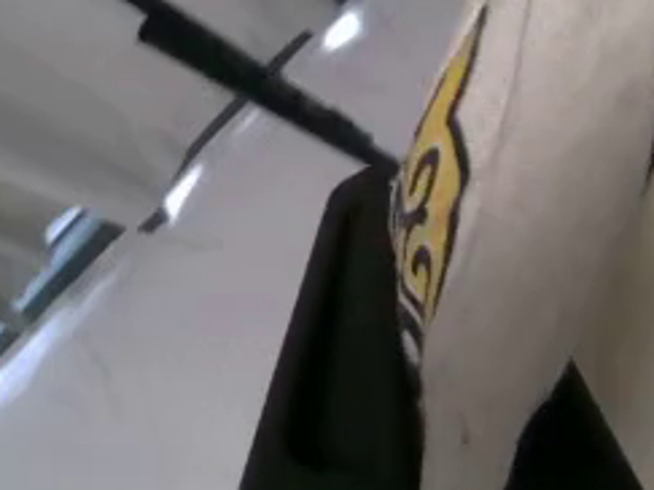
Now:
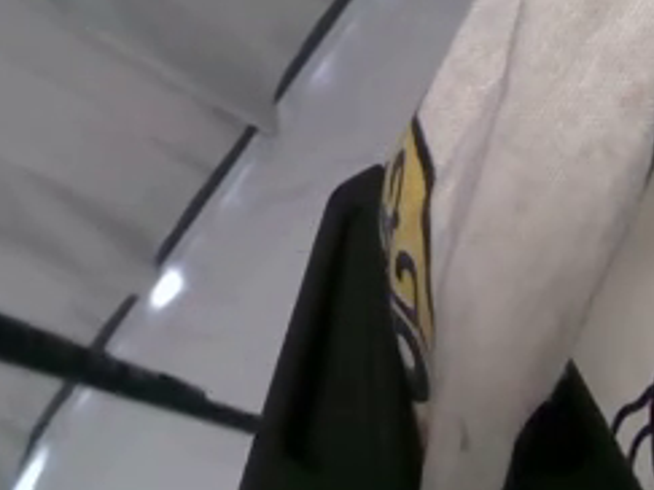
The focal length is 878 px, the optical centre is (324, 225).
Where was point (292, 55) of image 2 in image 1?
out of view
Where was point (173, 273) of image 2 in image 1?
[352, 15]
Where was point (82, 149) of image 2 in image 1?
out of view
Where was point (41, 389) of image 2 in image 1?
[212, 100]
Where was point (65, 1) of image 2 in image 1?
out of view
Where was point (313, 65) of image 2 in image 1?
out of view
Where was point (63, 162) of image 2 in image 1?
out of view
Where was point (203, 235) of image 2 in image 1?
out of view
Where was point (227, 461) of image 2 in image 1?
hidden
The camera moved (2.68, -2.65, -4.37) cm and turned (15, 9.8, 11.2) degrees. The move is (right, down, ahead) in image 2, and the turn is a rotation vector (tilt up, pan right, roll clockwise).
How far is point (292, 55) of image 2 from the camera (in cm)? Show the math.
In image 1: out of view, so can't triangulate
Estimated depth ≈ 172.1 cm
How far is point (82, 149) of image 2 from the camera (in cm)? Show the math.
In image 1: out of view, so can't triangulate
Estimated depth ≈ 156.3 cm
